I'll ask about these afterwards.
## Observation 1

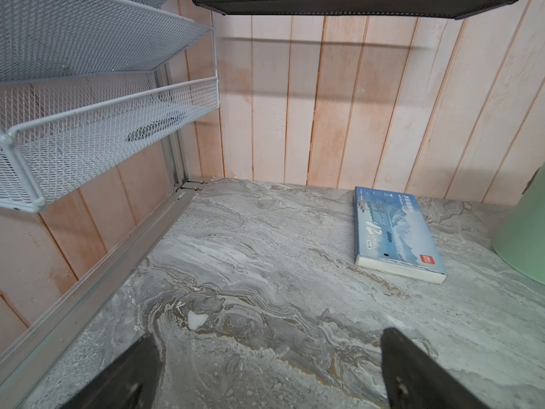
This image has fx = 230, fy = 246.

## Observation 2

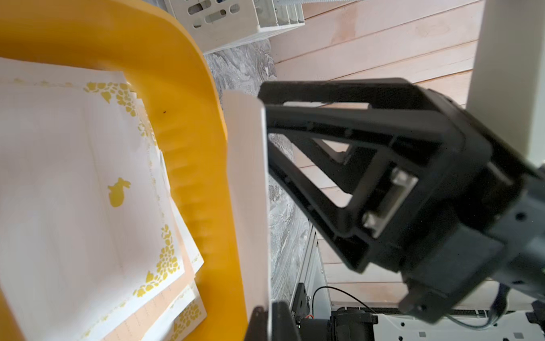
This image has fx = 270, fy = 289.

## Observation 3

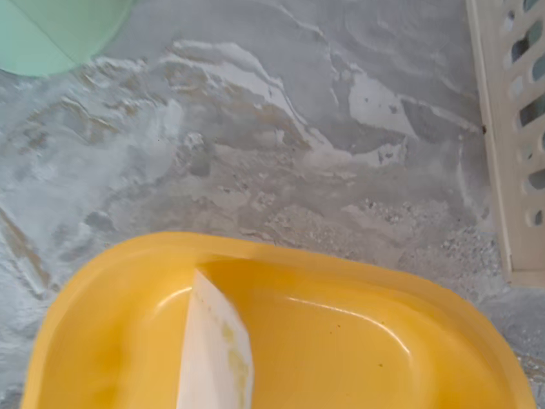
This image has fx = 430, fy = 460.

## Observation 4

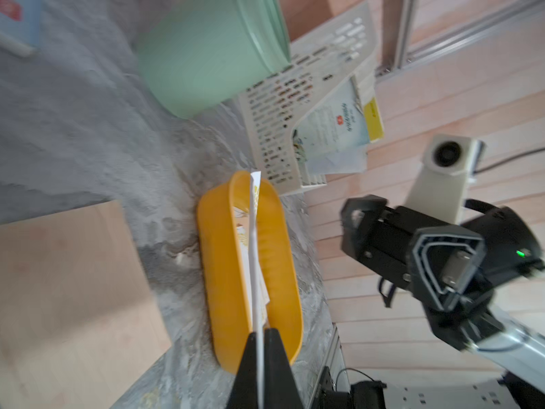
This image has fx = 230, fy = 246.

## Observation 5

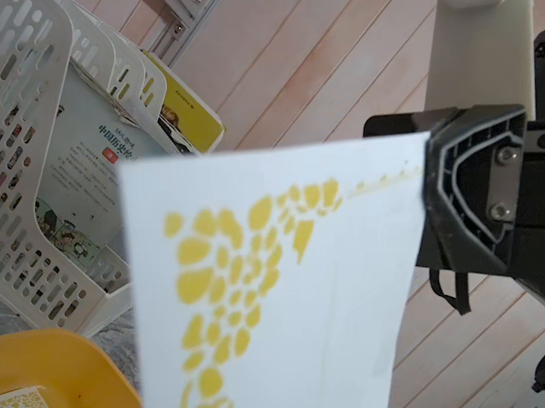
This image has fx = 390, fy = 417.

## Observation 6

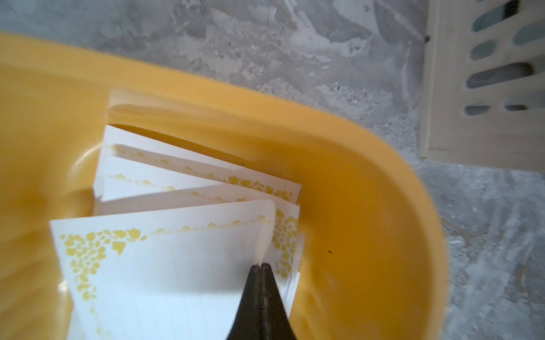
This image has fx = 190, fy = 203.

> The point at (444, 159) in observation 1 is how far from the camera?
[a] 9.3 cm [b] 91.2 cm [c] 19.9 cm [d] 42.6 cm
d
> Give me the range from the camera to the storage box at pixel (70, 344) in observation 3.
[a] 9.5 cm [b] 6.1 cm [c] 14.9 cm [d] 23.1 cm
c
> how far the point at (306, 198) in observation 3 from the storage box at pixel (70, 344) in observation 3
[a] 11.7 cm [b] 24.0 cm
a
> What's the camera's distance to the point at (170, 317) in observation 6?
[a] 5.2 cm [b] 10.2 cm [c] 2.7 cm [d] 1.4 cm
b
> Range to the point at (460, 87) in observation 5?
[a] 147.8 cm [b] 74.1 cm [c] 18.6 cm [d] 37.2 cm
c
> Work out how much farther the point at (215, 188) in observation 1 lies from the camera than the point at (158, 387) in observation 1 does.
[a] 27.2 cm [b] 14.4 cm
a
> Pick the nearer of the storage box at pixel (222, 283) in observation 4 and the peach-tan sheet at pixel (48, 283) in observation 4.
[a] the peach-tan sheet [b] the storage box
a
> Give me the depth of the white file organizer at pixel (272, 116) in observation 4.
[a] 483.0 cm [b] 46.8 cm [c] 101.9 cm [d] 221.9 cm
b
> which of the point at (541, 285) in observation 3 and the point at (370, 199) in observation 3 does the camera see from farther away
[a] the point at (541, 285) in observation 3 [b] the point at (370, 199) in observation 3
b
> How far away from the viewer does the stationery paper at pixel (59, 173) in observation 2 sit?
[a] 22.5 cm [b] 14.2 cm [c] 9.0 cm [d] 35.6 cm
b
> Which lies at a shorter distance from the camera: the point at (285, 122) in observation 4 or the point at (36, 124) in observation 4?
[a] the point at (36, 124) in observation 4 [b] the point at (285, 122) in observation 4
a
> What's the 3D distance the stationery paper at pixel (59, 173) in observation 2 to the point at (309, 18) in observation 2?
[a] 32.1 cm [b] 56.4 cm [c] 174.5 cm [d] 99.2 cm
b
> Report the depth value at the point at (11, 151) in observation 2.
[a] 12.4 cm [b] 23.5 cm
a
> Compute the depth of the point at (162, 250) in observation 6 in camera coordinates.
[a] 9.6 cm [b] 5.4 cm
a
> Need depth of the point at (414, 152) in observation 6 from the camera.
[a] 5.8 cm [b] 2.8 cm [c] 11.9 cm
c
